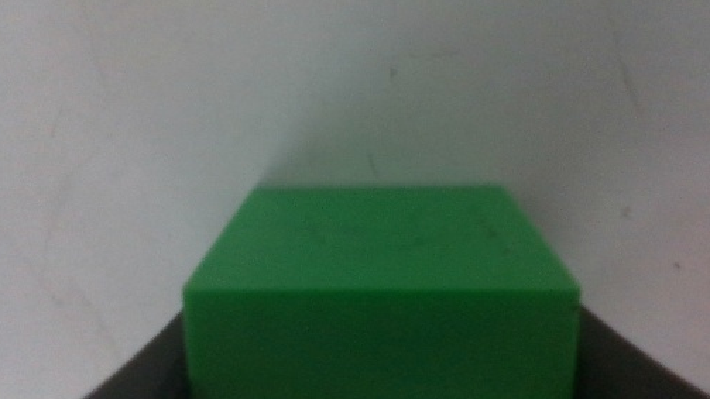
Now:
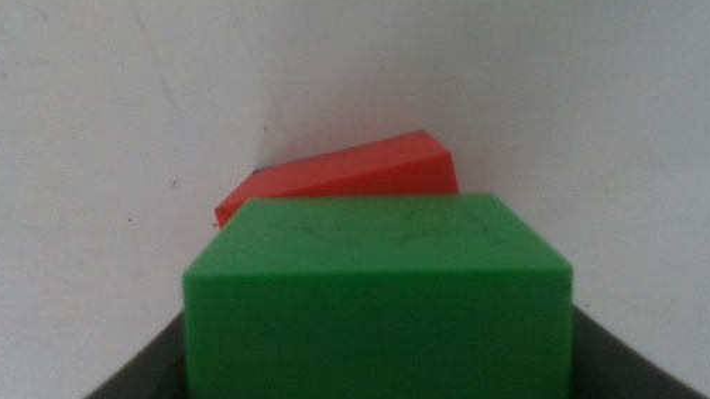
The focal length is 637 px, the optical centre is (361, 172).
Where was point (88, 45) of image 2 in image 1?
[508, 17]
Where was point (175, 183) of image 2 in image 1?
[616, 205]
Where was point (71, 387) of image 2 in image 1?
out of view
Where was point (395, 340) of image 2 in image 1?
moved
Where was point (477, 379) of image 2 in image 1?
moved
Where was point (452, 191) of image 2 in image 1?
moved
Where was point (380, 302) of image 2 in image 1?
moved
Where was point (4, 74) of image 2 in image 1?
[386, 65]
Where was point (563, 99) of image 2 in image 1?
out of view
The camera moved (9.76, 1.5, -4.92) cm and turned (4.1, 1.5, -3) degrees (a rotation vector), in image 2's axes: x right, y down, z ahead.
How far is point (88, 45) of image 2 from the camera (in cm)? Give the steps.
Match in image 1: (508, 17)
Lens distortion: small
Corrected for the turn = (508, 17) rotated by (-4.1, -1.5, 3) degrees = (495, 73)
Shift in x = 495 - 88 = 407 px
Pixels from centre = 495 - 361 = 134 px
Depth = (focal length · move right - pixels from centre · move ahead) / shift = (637 · 9.76 - 134 · (-4.92)) / 407 = (6217.12 - (-659.28)) / 407 = 6876.4 / 407 = 16.9 cm
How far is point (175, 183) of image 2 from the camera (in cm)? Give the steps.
Match in image 1: (616, 205)
Lens distortion: small
Corrected for the turn = (616, 205) rotated by (-4.1, -1.5, 3) degrees = (595, 263)
Shift in x = 595 - 175 = 420 px
Pixels from centre = 595 - 361 = 234 px
Depth = (focal length · move right - pixels from centre · move ahead) / shift = (637 · 9.76 - 234 · (-4.92)) / 420 = (6217.12 - (-1151.28)) / 420 = 7368.4 / 420 = 17.5 cm
